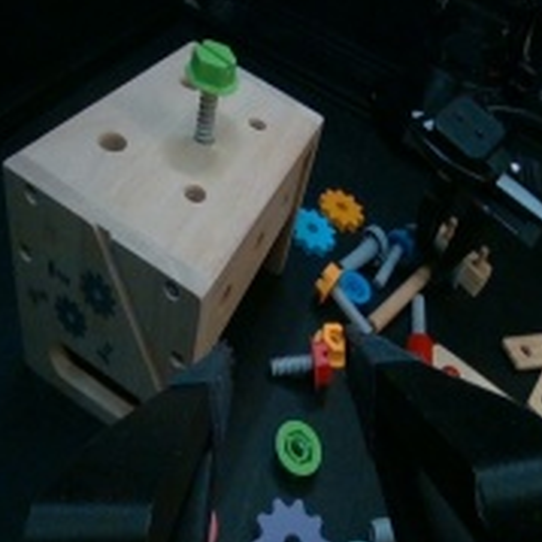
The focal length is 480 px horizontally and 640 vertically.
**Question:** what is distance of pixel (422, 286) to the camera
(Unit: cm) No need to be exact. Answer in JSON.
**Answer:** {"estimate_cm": 40}

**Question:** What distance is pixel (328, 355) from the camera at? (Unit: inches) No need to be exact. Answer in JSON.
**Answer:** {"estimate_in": 13}

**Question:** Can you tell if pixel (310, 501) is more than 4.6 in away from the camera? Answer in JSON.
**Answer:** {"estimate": true}

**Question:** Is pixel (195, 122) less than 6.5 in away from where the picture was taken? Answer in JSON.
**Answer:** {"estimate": false}

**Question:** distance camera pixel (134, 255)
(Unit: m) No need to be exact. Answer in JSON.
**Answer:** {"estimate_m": 0.22}

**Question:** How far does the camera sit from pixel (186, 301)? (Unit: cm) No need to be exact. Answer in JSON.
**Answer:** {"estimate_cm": 22}

